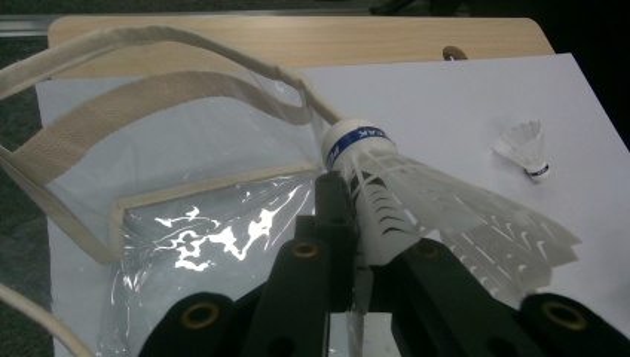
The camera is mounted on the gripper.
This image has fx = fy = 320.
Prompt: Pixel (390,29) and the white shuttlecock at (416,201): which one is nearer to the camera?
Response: The white shuttlecock at (416,201).

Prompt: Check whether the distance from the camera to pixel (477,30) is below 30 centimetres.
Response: No.

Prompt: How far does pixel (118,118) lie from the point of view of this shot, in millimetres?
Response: 199 millimetres.

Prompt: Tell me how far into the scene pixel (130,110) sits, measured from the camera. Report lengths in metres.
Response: 0.202 metres.

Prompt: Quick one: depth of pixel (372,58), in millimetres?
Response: 468 millimetres.

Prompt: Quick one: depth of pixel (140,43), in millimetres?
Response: 177 millimetres.

